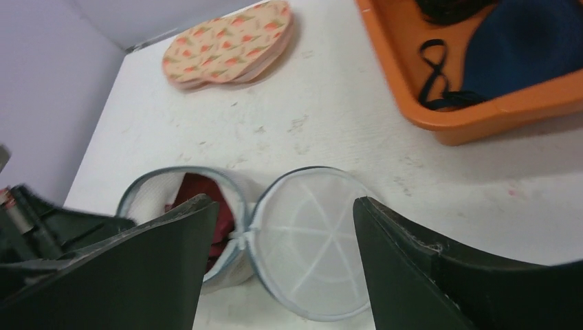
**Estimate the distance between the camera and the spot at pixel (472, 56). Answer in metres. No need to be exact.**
About 0.36 m

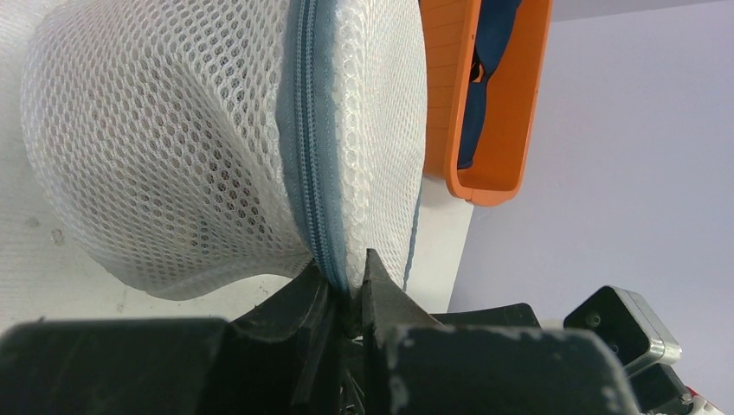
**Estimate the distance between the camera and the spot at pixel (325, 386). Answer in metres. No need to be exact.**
About 0.08 m

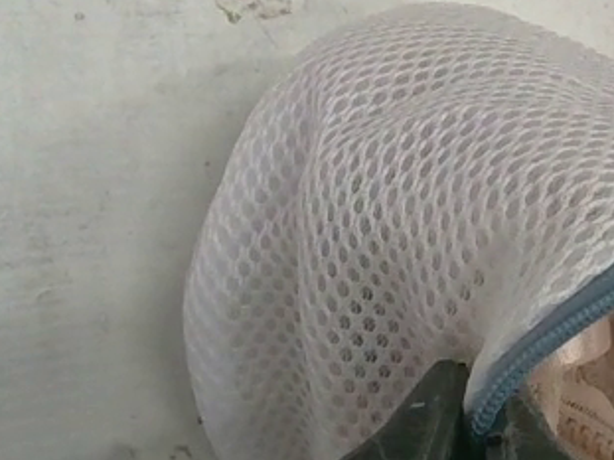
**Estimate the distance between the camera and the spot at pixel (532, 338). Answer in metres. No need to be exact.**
About 0.12 m

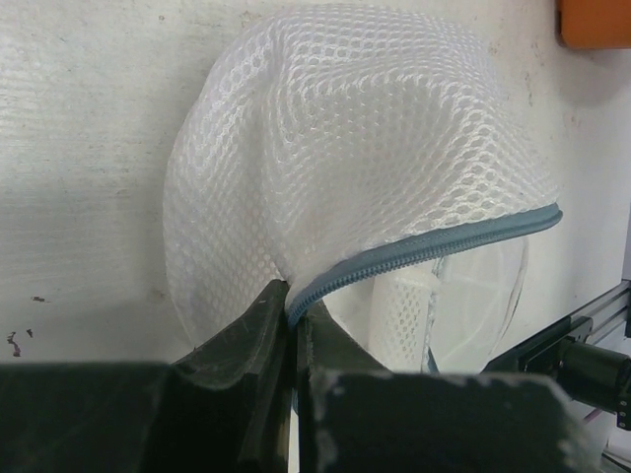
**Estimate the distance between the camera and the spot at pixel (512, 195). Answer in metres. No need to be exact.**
About 0.10 m

